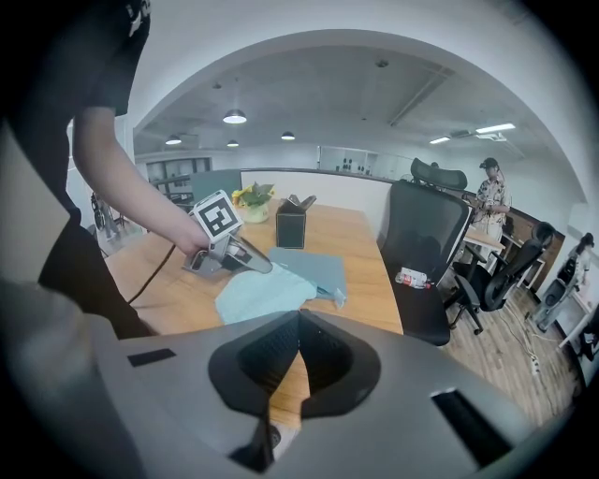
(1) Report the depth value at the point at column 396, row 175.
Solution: 15.4ft.
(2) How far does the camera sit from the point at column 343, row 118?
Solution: 12.4ft.
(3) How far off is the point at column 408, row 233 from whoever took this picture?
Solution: 2.5ft.
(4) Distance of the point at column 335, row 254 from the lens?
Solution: 1.4ft.
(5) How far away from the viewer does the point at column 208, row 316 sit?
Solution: 0.8ft.
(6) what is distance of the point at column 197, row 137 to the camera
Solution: 11.7ft.
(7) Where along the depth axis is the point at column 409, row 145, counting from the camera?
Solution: 13.0ft.
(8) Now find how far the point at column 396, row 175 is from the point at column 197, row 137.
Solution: 24.2ft.
